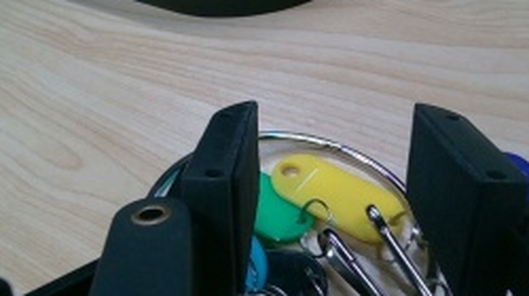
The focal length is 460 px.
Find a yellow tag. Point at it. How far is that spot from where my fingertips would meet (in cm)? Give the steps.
Where the fingertips would meet: pixel (334, 151), depth ≈ 11.2 cm
Yellow tag: pixel (309, 180), depth ≈ 15.6 cm
Forward = object depth - fingertip depth = 15.6 - 11.2 = 4.4 cm
Right of the fingertips ≈ -0.5 cm
Down from the fingertips ≈ 1.3 cm
Total distance = √(forward² + right² + down²) = √(4.4² + (-0.5)² + 1.3²) = 4.6 cm
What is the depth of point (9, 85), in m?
0.21
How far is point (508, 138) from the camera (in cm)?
16.7
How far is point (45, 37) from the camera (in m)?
0.24
